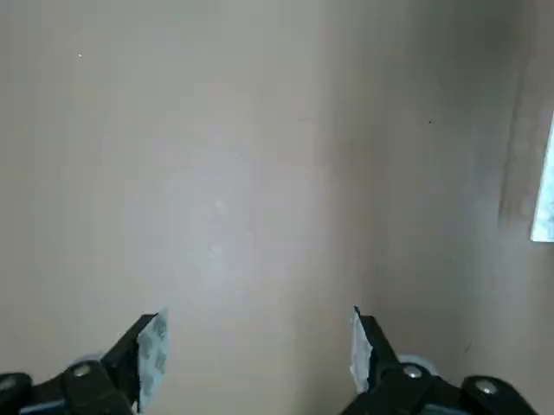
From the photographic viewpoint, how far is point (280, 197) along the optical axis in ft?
1.767

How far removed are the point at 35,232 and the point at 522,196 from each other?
80.1cm

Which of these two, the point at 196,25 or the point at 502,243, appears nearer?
the point at 196,25

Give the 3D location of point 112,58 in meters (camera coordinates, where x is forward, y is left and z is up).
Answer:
(0.504, 0.252, 0.233)

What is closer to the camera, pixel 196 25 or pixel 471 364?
pixel 196 25

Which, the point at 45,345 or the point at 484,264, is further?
the point at 45,345

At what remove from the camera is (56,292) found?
0.587 meters

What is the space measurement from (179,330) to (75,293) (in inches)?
7.62

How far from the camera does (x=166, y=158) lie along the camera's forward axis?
532 mm

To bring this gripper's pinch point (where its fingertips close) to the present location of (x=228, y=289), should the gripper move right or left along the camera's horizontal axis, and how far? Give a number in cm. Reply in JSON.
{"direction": "left", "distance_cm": 7.7}

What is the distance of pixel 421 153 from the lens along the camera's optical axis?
0.517 m

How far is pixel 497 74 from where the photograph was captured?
0.490m

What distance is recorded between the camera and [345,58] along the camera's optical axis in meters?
0.492

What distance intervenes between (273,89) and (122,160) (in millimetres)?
265

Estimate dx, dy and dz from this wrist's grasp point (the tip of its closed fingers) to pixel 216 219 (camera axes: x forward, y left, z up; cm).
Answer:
(39.3, 9.2, 3.9)

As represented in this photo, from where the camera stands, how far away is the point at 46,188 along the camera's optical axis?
54.9cm

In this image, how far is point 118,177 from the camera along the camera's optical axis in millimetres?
541

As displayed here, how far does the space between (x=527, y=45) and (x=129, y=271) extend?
710mm

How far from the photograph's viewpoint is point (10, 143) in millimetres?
535

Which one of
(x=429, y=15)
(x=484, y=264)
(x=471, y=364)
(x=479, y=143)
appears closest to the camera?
(x=429, y=15)

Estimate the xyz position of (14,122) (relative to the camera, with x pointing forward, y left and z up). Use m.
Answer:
(0.528, 0.419, 0.143)

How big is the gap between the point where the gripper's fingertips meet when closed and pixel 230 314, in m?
0.453

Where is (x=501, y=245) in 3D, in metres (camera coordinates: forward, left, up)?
(0.542, -0.363, -0.055)

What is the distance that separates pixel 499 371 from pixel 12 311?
0.873 m

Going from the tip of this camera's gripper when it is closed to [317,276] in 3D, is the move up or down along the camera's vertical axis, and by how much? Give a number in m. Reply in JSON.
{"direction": "down", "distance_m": 0.057}

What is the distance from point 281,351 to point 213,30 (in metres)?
0.536

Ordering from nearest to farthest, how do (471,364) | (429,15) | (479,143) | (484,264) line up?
(429,15)
(479,143)
(484,264)
(471,364)
